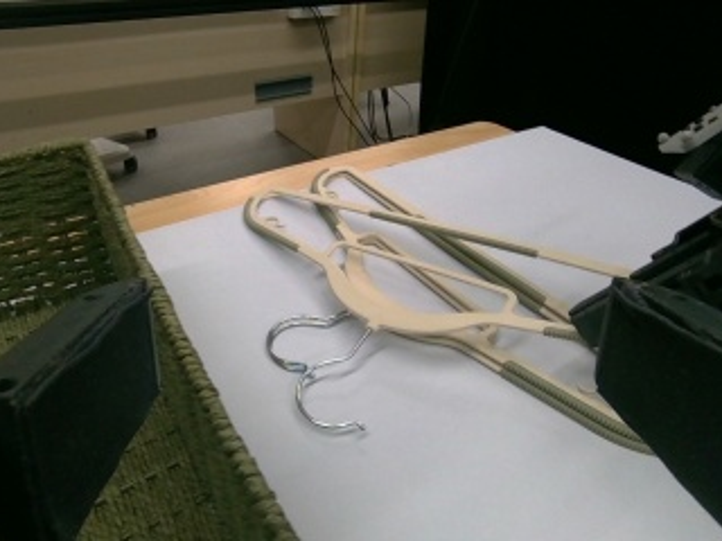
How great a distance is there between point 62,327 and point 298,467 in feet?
0.736

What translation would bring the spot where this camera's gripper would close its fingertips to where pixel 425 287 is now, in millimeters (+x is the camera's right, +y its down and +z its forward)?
(51, 6, 294)

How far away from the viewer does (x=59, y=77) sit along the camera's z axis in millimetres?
1202

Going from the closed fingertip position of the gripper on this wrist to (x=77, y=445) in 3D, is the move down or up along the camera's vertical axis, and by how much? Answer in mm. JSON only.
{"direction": "down", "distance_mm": 17}

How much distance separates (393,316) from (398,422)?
0.086m

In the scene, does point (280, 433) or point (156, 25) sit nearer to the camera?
point (280, 433)

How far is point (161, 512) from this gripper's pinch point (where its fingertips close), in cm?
19.5

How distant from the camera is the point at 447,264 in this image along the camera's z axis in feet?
1.431

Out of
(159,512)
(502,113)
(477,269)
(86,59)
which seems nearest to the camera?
(159,512)

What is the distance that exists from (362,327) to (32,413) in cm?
31.2

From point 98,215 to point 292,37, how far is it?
4.527ft

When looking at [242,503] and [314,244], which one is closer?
[242,503]

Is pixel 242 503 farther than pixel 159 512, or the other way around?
pixel 159 512

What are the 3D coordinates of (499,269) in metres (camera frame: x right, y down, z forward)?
(0.115, -0.001, 0.419)

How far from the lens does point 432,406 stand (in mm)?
311

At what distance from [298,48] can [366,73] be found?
29.1 centimetres

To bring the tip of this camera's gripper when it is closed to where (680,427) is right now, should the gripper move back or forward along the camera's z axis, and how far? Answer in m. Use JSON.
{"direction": "back", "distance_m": 0.035}

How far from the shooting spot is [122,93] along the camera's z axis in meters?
1.315

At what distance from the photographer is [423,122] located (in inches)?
65.21

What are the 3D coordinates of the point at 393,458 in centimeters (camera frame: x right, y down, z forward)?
(1.8, 10.7, 27.9)

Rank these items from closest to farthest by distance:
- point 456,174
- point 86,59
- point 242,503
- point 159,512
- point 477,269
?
1. point 242,503
2. point 159,512
3. point 477,269
4. point 456,174
5. point 86,59

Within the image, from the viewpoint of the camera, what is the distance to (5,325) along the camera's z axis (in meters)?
0.327

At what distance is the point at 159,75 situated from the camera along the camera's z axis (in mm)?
1346

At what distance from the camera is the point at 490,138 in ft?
2.403

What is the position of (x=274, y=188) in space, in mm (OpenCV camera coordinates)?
(-93, -87, 515)

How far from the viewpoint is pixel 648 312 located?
0.272 feet

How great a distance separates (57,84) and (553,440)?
1407 mm
